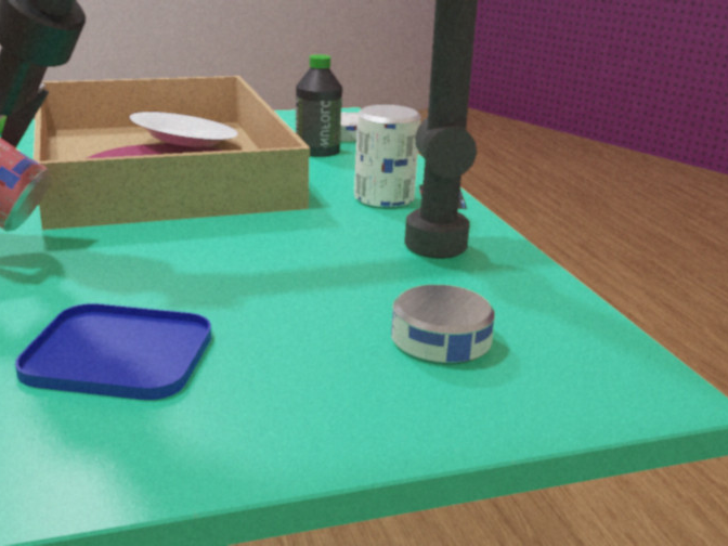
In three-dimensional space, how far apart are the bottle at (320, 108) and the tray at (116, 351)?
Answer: It's about 0.577 meters.
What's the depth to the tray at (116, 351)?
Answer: The depth is 0.650 meters.
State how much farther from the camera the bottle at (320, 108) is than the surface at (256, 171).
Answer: Roughly 0.201 meters.
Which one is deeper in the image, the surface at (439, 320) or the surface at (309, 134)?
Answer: The surface at (309, 134) is deeper.
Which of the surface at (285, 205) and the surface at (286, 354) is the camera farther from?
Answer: The surface at (285, 205).
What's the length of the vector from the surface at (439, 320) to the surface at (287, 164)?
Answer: Approximately 0.355 meters.
